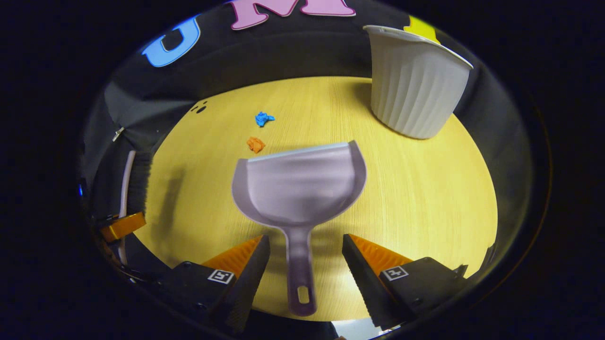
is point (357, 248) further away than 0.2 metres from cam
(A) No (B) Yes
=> A
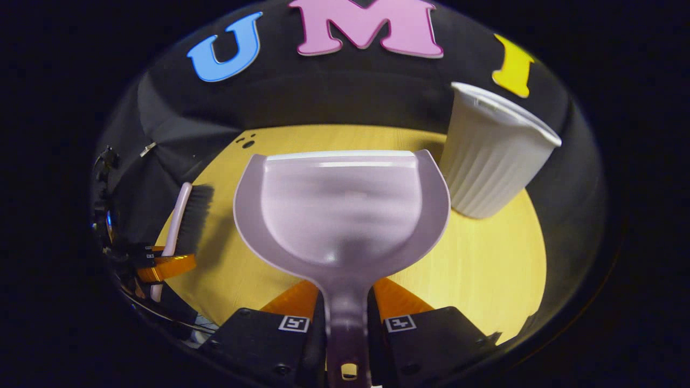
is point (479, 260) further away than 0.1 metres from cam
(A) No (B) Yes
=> B
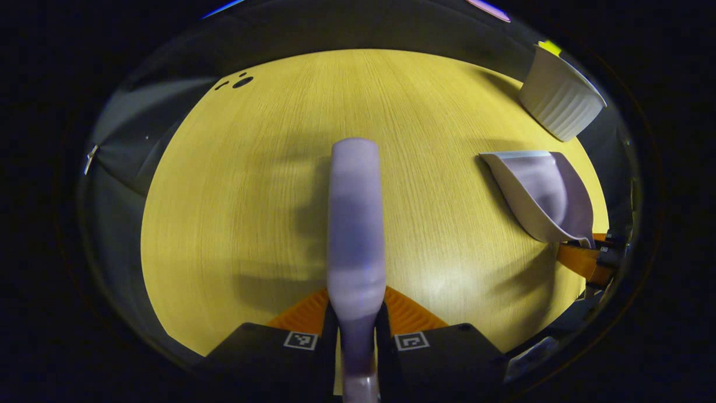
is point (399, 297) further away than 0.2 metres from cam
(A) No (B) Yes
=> A
